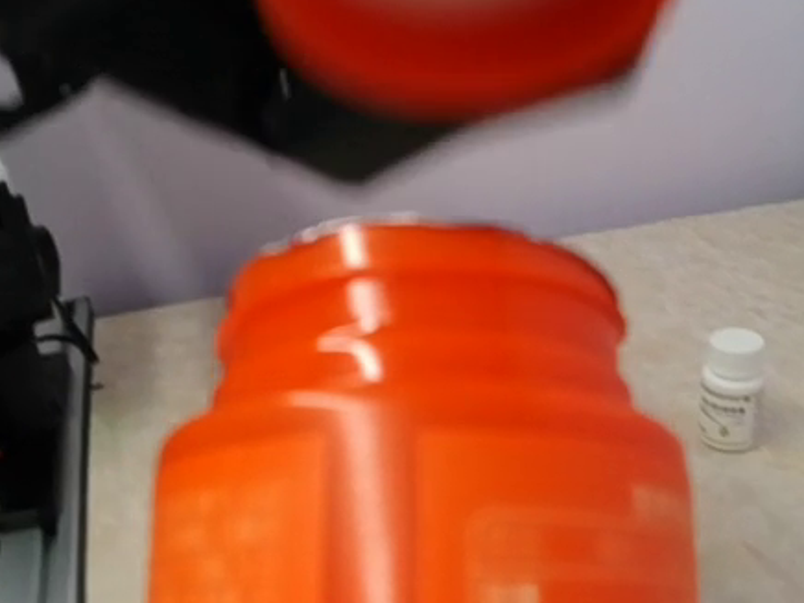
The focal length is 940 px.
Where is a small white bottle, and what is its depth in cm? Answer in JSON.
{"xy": [734, 362], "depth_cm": 46.0}
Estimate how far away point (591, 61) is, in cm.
11.5
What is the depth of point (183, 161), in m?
0.72
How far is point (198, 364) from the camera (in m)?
0.62
